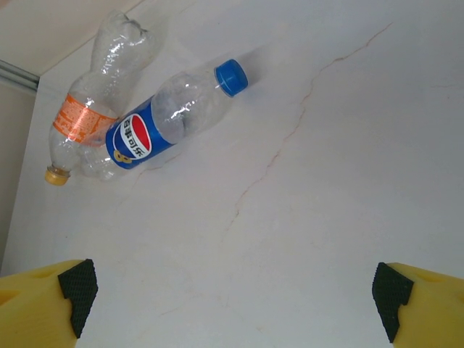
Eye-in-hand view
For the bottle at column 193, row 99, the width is 5.2 centimeters.
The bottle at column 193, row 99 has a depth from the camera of 28.2 centimeters.
